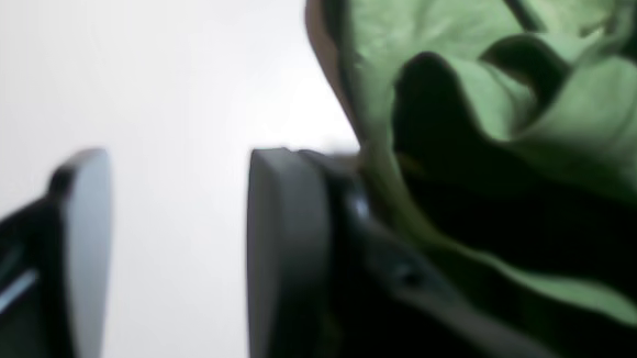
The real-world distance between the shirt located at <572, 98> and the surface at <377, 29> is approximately 3.9 inches.
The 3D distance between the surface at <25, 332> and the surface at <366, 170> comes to 7.5 inches.
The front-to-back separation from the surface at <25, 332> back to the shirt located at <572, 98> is 4.4 inches.
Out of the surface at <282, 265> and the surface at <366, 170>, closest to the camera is the surface at <282, 265>.
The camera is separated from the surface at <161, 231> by 9.2 inches.
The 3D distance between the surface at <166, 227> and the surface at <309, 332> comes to 6.0 inches.
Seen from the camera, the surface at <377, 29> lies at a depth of 10.6 inches.
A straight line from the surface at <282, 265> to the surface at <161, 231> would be 6.0 inches long.
